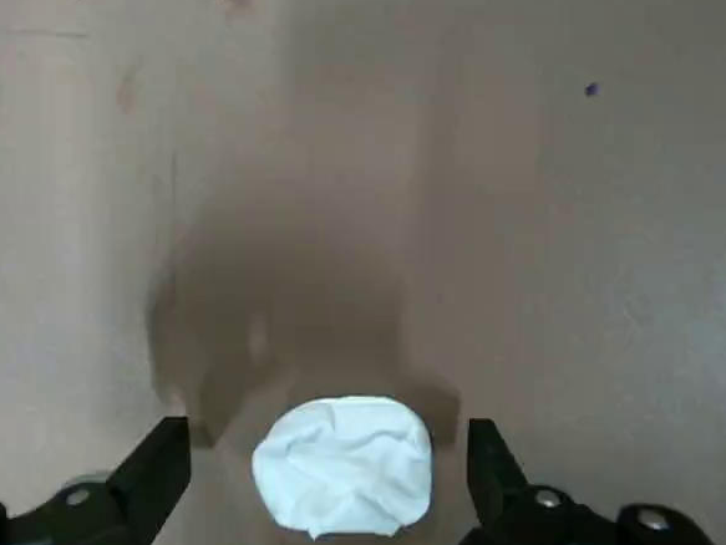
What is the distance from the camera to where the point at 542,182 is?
13.2 cm

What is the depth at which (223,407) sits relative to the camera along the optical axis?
5.86 inches

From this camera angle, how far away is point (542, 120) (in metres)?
0.129

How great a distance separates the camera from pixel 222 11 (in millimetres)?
125

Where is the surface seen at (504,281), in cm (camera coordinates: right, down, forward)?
(4.0, 0.3, 13.8)

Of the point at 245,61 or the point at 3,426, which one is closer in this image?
the point at 245,61

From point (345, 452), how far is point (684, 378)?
102 mm

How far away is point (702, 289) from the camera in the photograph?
138mm

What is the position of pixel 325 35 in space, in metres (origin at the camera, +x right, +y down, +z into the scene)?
(-0.010, -0.062, 0.126)

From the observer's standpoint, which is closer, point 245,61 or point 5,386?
point 245,61

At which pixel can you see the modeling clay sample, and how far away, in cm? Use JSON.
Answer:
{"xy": [344, 462], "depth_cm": 13.4}

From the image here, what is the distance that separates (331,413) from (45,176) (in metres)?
0.106

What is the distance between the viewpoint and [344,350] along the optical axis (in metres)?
0.144

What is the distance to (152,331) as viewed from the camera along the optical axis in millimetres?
144

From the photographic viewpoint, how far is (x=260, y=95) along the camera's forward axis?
129mm

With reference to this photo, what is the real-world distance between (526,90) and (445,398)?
0.297ft
